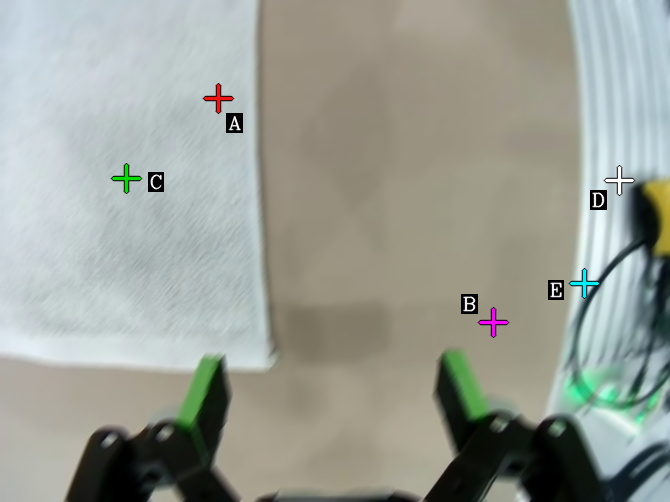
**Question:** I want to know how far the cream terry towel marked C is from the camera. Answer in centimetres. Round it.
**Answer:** 16

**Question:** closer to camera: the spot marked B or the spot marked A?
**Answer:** spot marked A

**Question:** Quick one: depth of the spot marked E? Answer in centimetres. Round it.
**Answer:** 35

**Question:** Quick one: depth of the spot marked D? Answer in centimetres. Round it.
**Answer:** 33

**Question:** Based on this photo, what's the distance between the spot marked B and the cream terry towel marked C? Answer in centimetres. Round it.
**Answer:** 20

